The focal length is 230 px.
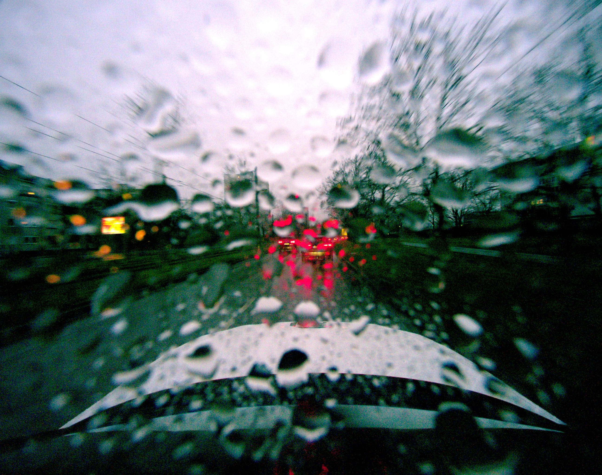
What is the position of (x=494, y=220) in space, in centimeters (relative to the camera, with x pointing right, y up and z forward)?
(3534, 287, 4205)

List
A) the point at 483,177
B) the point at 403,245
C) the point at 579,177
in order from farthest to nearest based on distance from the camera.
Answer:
the point at 403,245 → the point at 483,177 → the point at 579,177

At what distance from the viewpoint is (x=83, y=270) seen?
11.8 meters

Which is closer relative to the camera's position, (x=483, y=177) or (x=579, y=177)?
(x=579, y=177)

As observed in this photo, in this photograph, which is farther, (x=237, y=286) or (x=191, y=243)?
(x=191, y=243)

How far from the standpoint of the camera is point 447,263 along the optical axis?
30.2ft

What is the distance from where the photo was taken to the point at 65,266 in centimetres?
1389

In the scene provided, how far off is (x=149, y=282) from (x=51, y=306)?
2.27 metres

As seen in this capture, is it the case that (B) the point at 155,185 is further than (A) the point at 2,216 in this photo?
No

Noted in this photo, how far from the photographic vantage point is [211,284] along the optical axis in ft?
24.8

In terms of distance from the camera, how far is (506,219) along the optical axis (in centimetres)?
3942

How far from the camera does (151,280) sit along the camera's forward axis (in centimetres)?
726

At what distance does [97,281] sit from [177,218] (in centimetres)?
4221

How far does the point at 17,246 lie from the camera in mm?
37024

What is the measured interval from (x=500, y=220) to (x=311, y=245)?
125 ft

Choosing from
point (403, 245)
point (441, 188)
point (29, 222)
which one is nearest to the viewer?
point (441, 188)

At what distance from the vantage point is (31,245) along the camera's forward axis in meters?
38.4

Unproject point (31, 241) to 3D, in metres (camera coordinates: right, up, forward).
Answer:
(-46.60, -0.85, 38.37)

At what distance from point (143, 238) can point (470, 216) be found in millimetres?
70968

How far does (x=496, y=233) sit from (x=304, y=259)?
38.1 metres

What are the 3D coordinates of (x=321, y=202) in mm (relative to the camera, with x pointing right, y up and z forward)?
(2173, 4485, 30144)

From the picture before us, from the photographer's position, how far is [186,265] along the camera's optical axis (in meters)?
11.7

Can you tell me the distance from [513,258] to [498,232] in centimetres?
3231
